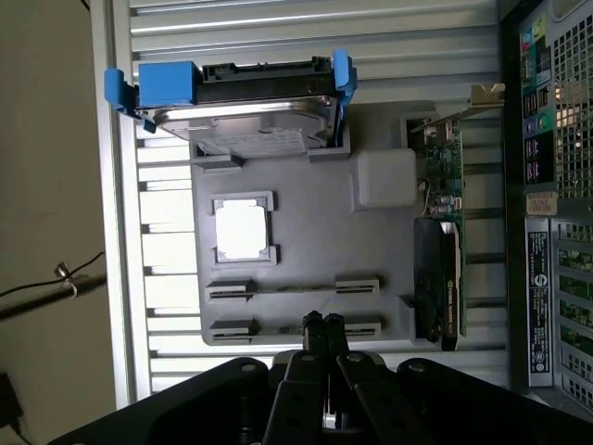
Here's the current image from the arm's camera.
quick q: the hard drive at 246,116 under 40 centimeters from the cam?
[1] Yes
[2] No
1
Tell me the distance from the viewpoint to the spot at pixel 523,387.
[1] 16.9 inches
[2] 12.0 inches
2
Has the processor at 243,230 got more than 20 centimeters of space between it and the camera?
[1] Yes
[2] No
1
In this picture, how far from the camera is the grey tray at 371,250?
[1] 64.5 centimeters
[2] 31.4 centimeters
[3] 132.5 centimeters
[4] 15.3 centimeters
2
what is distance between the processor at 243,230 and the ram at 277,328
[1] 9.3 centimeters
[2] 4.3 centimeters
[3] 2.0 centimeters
1
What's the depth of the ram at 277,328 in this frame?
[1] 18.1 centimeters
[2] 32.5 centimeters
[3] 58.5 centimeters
2
